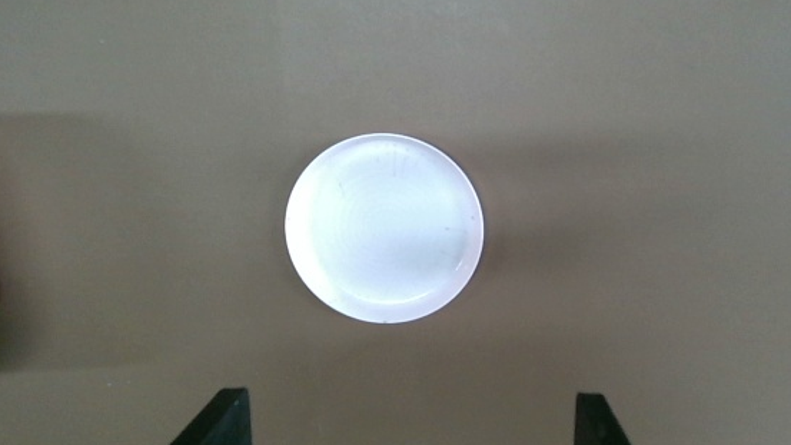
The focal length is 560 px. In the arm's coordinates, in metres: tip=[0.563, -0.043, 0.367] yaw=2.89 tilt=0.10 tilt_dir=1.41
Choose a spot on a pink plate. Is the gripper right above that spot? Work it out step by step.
Pink plate: pixel (386, 228)
Where the gripper would land: (434, 185)
Error right in the picture ≈ -0.046 m
Error up in the picture ≈ -0.041 m
Picture right, in the arm's axes = (cos(yaw), sin(yaw)) = (cos(2.89), sin(2.89)) = (-0.969, 0.249)
Picture up, in the arm's axes = (-sin(yaw), cos(yaw)) = (-0.249, -0.969)
Move = error right * picture right + error up * picture up = -0.046 * (-0.969, 0.249) + (-0.041) * (-0.249, -0.969) = (0.055, 0.028) m
Target = tip + move = (0.563, -0.043) + (0.055, 0.028) = (0.618, -0.015) m
Length of the move = sqrt(0.055^2 + 0.028^2) = 0.062 m
Lined up (within 0.02 m)? 0.062 >= 0.02, so no
